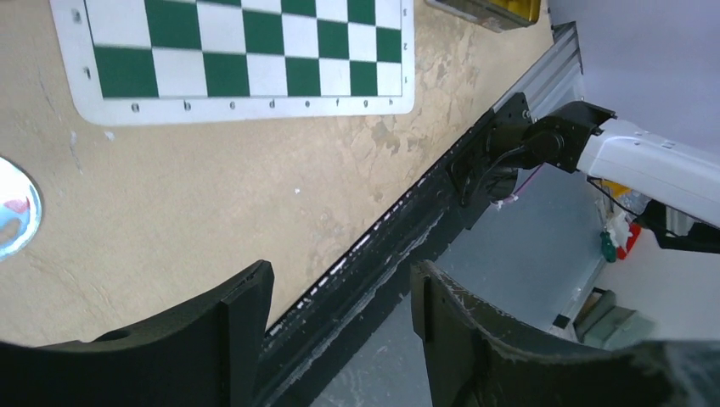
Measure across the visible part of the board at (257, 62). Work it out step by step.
Actual size ≈ 33.2 cm
Edge pixels: (64, 62), (413, 62)
Size in the image = 413 - 64 = 349 px
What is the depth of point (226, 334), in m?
0.095
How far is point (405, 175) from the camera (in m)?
0.463
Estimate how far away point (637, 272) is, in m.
2.316
